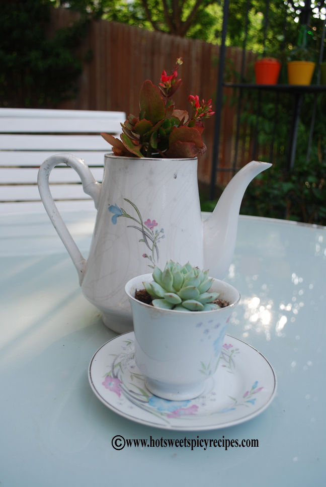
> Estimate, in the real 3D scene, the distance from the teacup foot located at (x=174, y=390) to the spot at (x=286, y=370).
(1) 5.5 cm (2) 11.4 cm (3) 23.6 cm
2
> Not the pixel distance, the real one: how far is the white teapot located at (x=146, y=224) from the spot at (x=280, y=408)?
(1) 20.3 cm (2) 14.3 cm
1
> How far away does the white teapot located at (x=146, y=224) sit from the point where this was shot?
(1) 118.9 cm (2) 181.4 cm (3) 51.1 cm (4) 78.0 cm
3
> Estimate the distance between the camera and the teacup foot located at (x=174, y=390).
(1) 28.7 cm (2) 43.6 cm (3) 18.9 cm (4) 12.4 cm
2
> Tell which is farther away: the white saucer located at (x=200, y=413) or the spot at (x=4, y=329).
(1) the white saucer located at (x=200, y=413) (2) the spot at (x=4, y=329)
2
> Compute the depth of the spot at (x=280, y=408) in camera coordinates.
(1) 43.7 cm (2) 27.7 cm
1
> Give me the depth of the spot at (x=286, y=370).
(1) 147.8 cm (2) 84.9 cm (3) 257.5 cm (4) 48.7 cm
4
